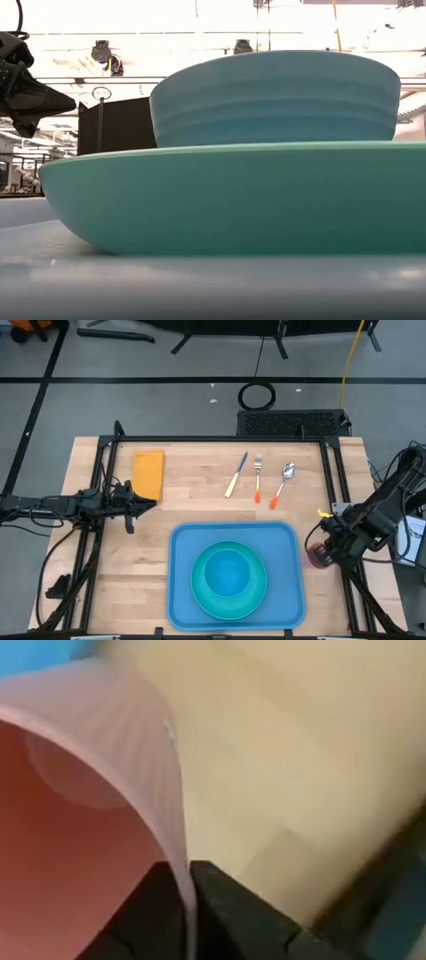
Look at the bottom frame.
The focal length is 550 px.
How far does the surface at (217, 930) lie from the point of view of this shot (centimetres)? Roughly 8 centimetres.
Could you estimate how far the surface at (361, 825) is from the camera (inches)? 10 inches.
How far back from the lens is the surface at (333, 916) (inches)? Somewhere near 10 inches.
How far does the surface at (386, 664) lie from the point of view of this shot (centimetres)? 22 centimetres, roughly.
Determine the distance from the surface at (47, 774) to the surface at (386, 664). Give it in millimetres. That's roughly 136 millimetres.
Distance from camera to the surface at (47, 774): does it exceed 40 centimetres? No
